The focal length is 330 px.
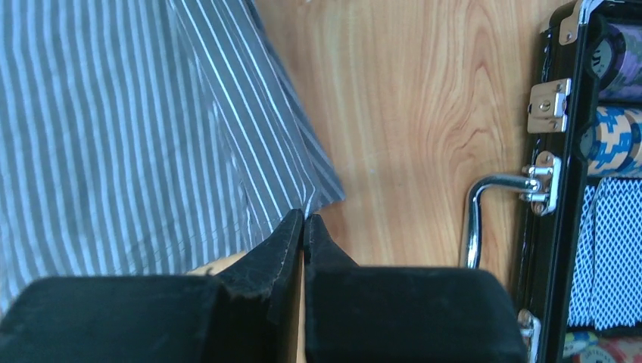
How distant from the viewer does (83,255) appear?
0.563 ft

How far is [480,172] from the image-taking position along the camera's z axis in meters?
0.210

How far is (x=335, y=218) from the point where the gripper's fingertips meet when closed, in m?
0.054

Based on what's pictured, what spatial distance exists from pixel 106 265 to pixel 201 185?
6.6cm

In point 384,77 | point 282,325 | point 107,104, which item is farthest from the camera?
point 384,77

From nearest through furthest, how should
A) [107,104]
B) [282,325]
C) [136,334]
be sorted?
[136,334] < [282,325] < [107,104]

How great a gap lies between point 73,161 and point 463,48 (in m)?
0.229

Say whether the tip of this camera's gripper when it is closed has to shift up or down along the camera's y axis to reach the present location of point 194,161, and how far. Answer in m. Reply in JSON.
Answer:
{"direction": "up", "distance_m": 0.028}

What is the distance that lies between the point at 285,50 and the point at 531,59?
0.510 feet

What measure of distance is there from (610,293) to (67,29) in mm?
343

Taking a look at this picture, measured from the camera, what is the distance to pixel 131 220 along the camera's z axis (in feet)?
0.568

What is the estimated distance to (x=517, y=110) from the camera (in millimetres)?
207

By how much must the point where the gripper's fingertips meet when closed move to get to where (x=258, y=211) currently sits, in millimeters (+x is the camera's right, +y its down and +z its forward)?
(-27, 0, 34)

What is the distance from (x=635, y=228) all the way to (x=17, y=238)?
0.350 m

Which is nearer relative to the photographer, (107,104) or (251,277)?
(251,277)

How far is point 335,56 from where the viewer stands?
188 mm

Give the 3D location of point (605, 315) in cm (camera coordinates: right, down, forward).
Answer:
(18.3, 8.7, 20.5)

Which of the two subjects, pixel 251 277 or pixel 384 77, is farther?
pixel 384 77

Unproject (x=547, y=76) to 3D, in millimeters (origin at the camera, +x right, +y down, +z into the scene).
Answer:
(133, -59, 186)

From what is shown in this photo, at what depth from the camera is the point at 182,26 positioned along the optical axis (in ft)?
0.550

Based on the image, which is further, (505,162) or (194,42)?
(505,162)

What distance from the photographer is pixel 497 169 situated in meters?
0.211

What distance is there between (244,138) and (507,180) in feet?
0.499

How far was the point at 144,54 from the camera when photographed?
0.544ft

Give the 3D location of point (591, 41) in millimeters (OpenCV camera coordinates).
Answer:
(142, -71, 167)

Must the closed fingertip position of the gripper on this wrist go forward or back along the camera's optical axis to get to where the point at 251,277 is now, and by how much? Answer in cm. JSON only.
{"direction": "back", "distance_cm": 7.3}

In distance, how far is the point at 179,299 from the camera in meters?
0.032
